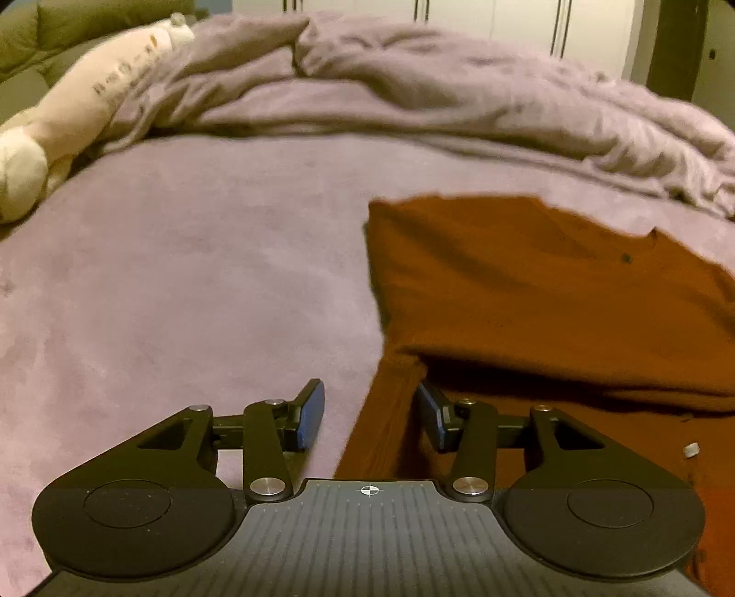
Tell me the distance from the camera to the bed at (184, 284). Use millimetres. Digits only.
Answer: 234
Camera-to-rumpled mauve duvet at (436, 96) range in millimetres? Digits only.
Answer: 403
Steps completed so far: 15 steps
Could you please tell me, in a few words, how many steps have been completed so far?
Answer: 15 steps
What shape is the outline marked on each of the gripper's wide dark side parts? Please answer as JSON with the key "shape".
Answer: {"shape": "oval"}
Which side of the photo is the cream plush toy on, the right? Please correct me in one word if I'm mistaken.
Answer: Left
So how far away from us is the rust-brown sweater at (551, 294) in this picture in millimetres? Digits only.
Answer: 195
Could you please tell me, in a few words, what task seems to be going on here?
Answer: Folding a garment
